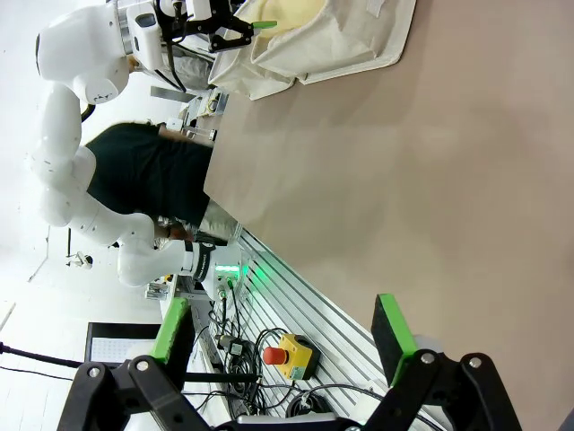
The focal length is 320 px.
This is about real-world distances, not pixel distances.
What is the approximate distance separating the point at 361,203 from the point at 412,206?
8.2cm

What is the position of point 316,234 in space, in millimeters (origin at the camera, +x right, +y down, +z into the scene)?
(41, 18, 474)

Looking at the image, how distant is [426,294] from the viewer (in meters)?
0.290

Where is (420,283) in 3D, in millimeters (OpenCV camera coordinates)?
(130, 60, 299)

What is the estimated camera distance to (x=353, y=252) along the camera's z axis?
39.5 cm

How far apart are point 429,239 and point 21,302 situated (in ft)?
16.795

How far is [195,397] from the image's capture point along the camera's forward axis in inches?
43.93

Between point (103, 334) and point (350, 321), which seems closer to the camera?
point (350, 321)

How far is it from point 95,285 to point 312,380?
4.708 metres

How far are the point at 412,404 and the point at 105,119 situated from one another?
5524 millimetres

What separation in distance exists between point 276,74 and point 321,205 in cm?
33.6

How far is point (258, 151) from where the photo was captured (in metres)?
0.745

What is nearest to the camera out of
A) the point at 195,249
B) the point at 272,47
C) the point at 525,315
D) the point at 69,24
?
the point at 525,315

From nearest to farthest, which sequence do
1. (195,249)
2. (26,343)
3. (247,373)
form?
(247,373), (195,249), (26,343)

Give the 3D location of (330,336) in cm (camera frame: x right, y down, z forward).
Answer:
(8.5, 22.8, 62.0)

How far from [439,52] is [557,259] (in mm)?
263

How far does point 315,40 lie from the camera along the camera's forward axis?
1.265 ft

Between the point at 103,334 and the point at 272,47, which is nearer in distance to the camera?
the point at 272,47

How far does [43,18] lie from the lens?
3.361 m

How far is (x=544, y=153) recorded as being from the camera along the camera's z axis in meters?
0.202

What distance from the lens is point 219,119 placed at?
2127 mm

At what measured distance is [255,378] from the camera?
76.7 centimetres

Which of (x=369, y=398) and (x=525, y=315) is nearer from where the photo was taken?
(x=525, y=315)
